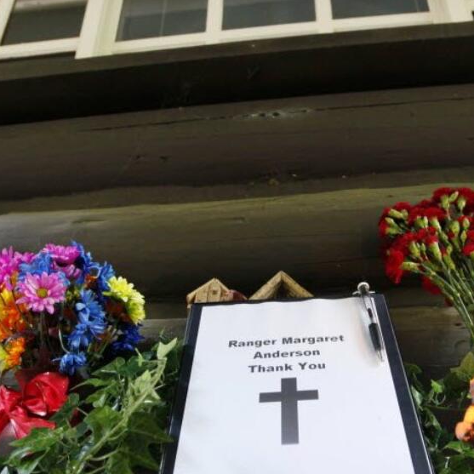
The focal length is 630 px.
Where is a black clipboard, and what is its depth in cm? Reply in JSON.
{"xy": [405, 412], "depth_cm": 65.6}
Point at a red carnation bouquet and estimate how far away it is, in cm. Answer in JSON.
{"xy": [470, 263], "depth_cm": 73.9}
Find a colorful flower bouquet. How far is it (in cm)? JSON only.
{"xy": [43, 332], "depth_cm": 72.0}
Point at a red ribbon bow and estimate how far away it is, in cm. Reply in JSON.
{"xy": [18, 414], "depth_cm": 67.8}
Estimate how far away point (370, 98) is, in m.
1.076
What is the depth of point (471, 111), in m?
1.041
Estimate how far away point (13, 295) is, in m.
0.718
